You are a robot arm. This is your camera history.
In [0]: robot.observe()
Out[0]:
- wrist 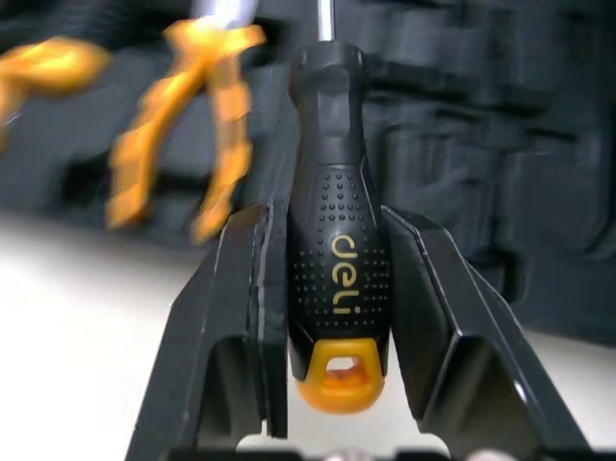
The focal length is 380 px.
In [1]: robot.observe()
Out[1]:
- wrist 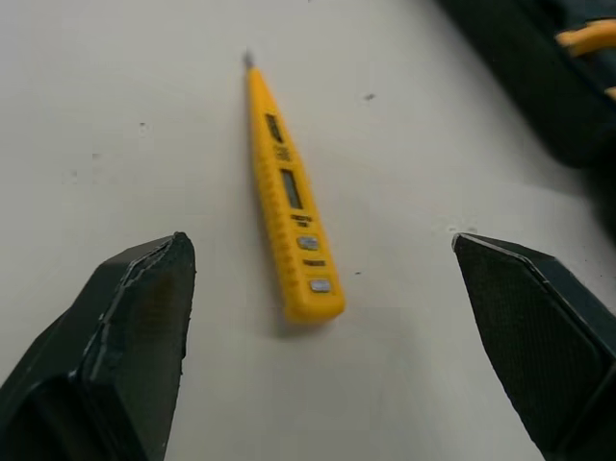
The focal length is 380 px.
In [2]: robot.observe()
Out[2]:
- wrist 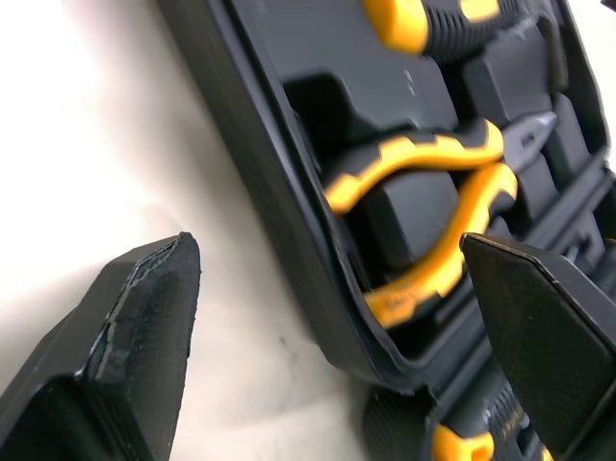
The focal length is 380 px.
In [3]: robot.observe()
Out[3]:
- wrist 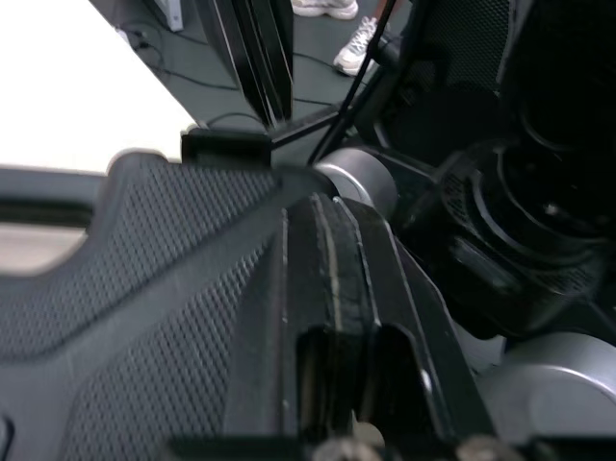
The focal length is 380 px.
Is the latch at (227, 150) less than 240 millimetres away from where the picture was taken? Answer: Yes
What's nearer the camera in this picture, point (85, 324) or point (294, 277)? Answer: Point (294, 277)
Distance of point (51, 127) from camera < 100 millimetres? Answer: No
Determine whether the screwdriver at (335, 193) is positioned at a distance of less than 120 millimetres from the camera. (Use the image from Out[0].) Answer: Yes
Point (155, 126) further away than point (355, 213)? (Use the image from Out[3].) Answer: Yes
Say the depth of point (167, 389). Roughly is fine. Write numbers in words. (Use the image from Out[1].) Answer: Seventy-two millimetres
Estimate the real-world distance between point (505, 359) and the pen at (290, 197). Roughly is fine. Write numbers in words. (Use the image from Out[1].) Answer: Seventy-three millimetres
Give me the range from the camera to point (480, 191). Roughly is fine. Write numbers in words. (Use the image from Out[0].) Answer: One hundred forty-nine millimetres
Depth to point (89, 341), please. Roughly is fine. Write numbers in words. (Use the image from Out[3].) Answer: Eighty millimetres
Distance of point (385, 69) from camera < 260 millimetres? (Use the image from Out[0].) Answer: Yes
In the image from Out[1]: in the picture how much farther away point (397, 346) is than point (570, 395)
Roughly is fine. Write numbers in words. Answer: Forty-eight millimetres
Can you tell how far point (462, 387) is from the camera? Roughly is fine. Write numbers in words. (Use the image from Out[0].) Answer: Sixty millimetres
